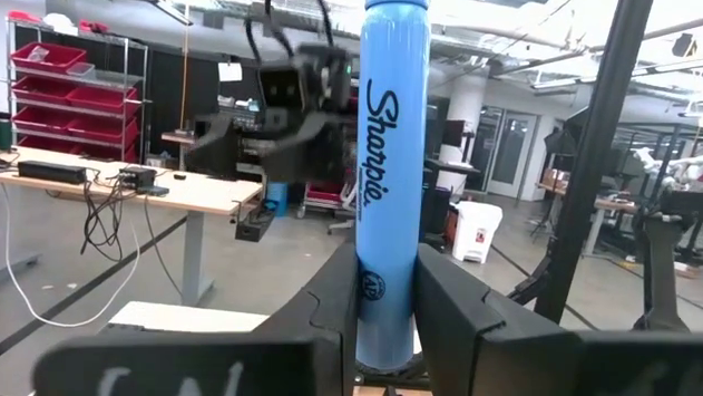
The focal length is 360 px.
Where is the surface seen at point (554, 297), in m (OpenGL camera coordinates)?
(0.337, -0.165, -0.591)

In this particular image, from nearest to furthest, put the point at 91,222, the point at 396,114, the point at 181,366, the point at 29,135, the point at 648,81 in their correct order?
the point at 181,366 < the point at 396,114 < the point at 91,222 < the point at 29,135 < the point at 648,81

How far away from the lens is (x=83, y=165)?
1.968 metres

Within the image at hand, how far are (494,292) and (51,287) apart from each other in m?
2.957

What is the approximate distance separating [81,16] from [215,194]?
4.223 meters

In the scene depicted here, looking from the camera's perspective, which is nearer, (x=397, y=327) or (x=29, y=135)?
(x=397, y=327)

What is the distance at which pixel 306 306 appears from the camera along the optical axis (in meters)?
0.068

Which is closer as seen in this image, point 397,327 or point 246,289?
point 397,327

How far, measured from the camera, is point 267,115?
350 millimetres

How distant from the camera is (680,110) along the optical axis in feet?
15.215

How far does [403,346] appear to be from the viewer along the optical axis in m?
0.096

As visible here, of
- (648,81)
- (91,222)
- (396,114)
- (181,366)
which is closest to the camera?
(181,366)

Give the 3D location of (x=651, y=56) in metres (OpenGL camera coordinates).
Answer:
(3.635, 1.717, -4.315)

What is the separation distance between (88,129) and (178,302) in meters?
3.001

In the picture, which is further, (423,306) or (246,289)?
(246,289)

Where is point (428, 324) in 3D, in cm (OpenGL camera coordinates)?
(1.8, -3.0, -8.4)

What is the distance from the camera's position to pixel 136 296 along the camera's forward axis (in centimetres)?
231.2

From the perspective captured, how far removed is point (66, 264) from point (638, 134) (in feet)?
21.374

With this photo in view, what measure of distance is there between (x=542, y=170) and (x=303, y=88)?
5810mm

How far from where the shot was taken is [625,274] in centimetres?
427.7

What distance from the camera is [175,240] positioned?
3.216 m

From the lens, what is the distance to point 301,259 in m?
3.324

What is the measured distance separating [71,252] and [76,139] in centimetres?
198.7
